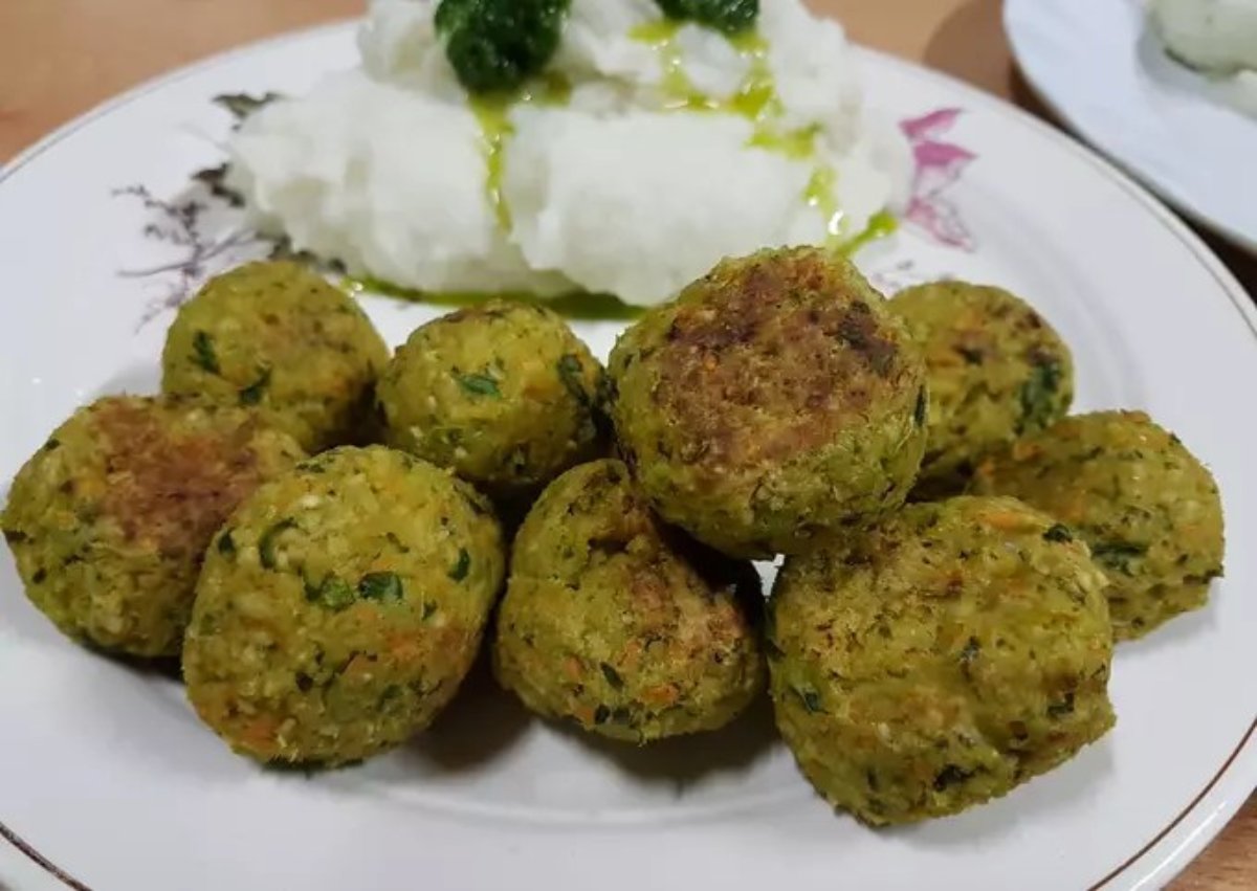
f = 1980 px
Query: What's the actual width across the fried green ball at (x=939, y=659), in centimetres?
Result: 4.5
